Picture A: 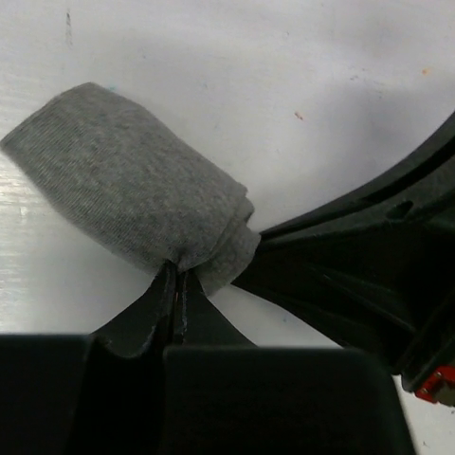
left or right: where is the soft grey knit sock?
left
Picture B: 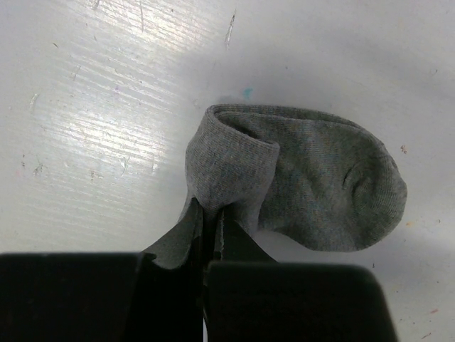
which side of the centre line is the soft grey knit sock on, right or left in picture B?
right
